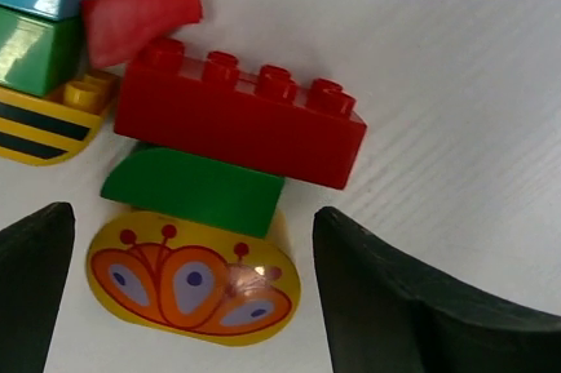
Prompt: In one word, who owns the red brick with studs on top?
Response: Unknown

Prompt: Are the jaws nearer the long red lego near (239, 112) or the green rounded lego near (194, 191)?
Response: That's the green rounded lego.

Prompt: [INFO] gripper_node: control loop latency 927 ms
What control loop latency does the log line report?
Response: The log line reports a control loop latency of 927 ms.

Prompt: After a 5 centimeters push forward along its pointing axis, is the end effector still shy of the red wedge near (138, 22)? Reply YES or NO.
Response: NO

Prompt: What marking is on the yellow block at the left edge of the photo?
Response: Black stripes

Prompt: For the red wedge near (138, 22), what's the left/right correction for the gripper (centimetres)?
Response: From here, 1.4 centimeters to the left.

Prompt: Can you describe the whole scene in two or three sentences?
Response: Several colorful toy building blocks lie on a pale surface, including red, green and yellow pieces. Two dark gripper fingers reach in from the lower left and lower right, on either side of some of the blocks.

